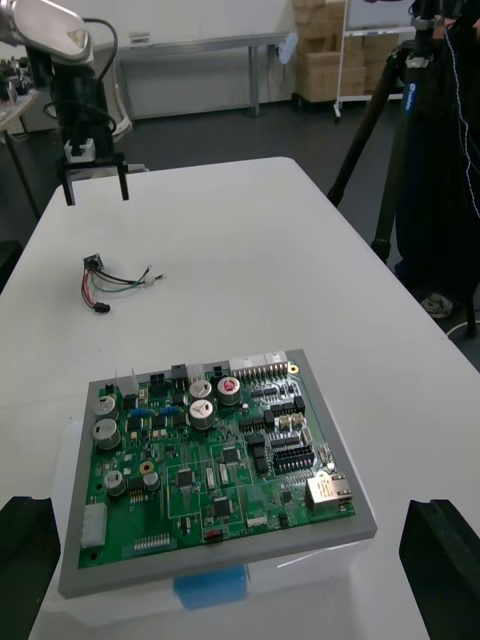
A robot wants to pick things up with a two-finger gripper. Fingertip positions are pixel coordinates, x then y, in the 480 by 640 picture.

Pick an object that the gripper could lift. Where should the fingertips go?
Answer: [[112, 398], [148, 381]]

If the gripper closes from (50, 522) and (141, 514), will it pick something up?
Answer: Yes

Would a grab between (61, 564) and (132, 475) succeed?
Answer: No

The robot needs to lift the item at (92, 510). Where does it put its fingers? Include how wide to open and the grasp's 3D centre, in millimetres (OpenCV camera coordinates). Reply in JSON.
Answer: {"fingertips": [[69, 527], [120, 519]], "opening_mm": 33, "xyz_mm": [-89, 129, 248]}

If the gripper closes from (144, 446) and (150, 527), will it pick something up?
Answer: Yes

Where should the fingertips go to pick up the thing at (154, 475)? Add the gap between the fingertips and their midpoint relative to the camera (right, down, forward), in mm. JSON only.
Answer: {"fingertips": [[132, 509], [136, 462]], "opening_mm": 33, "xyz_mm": [-68, 111, 265]}

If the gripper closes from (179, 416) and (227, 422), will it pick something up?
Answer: Yes

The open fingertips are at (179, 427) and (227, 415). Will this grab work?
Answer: Yes

